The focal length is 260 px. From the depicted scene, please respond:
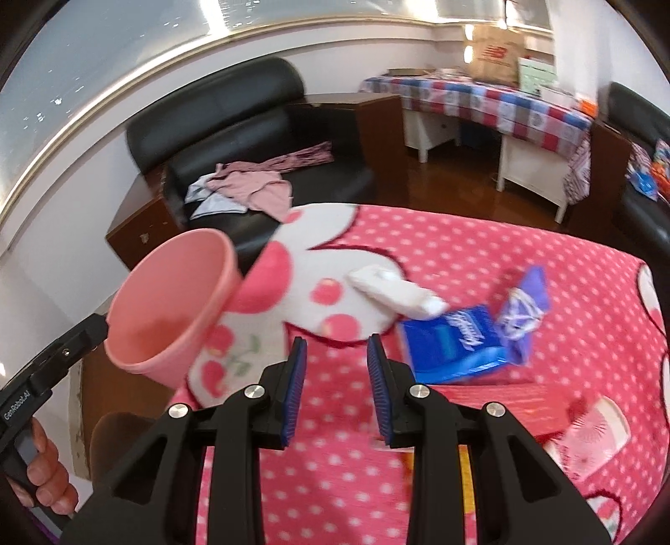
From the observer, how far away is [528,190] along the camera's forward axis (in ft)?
3.421

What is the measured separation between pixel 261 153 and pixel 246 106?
0.745 feet

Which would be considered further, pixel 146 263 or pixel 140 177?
pixel 140 177

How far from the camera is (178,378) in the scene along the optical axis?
0.751ft

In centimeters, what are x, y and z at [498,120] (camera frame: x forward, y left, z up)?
(80.6, -70.8, 67.9)

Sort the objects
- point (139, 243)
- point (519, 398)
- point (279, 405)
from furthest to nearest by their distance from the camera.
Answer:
point (139, 243)
point (519, 398)
point (279, 405)

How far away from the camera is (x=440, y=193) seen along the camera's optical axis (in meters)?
1.164

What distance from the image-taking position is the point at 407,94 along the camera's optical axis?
43.68 inches

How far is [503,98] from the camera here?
27.98 inches

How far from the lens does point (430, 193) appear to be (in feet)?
3.845

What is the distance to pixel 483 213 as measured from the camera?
1.009 m

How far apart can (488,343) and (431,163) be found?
1499mm

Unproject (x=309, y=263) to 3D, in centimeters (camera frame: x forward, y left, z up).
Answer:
(27.2, 2.8, 1.4)

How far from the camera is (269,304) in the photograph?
250 mm

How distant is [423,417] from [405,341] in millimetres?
110

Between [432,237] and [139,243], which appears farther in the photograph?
[139,243]

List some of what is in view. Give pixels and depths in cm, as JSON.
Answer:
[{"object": "purple wrapper", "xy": [526, 310], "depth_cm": 16.0}, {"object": "blue tissue pack", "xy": [454, 348], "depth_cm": 15.9}, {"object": "pink dotted blanket", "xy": [482, 268], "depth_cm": 22.4}, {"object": "red flat packet", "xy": [494, 394], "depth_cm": 12.7}]

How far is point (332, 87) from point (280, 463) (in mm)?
1622
